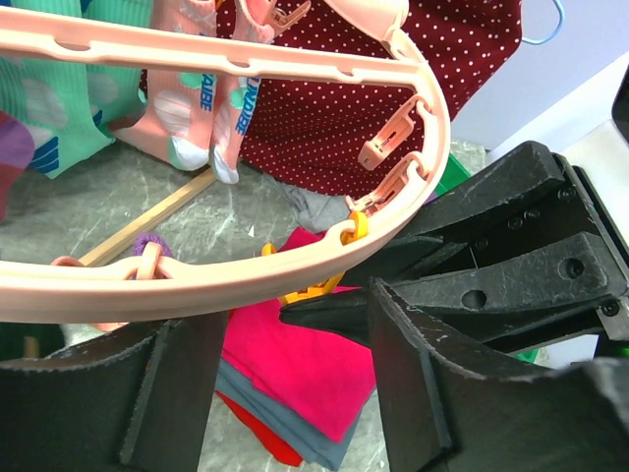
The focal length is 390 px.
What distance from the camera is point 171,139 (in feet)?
1.617

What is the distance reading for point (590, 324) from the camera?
0.132 m

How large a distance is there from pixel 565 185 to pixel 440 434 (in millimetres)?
118

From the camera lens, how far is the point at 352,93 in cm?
45.1

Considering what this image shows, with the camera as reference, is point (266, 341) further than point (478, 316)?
Yes

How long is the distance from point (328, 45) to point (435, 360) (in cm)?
42.8

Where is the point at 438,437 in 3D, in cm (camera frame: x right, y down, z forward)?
(2.4, 3.7, 7.1)

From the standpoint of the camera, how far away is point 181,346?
92 mm

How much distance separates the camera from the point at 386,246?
0.564 feet

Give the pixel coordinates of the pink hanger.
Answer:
(295, 261)

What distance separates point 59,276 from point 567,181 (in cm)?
16.6

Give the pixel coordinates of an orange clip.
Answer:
[313, 291]

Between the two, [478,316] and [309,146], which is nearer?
[478,316]

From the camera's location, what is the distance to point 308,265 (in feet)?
0.366

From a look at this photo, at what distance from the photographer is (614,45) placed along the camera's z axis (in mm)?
698

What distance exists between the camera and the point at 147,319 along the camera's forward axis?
9.2 cm

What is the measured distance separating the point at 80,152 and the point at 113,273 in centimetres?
45.5

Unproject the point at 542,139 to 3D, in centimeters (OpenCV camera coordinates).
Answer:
(51.2, -22.2, 85.3)

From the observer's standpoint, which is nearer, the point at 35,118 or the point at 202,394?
the point at 202,394
